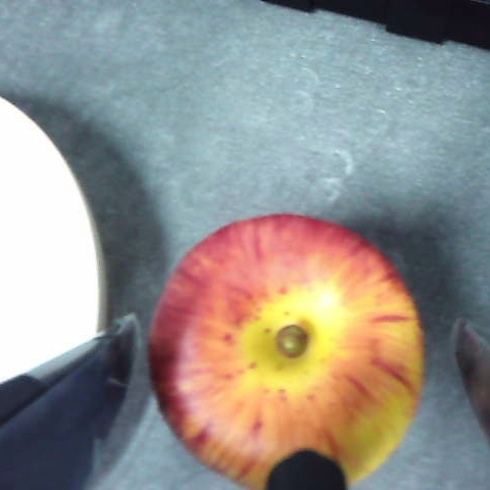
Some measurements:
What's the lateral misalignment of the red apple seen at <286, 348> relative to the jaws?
left 0.3cm
